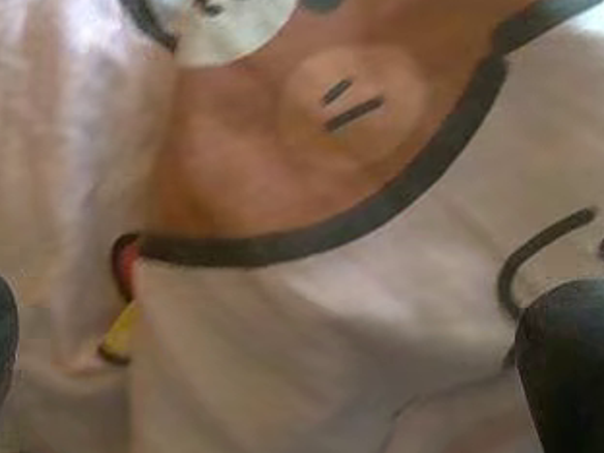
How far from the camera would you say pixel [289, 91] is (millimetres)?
Maybe 258 millimetres.
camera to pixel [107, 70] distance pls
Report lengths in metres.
Somewhere near 0.283 metres.
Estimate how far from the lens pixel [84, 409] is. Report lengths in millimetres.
It's roughly 295 millimetres from the lens.
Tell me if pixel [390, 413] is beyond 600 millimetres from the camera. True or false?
false
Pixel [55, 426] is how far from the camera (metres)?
It's about 0.314 metres away.
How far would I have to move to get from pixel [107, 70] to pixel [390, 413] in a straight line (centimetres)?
They're about 15.9 centimetres apart.
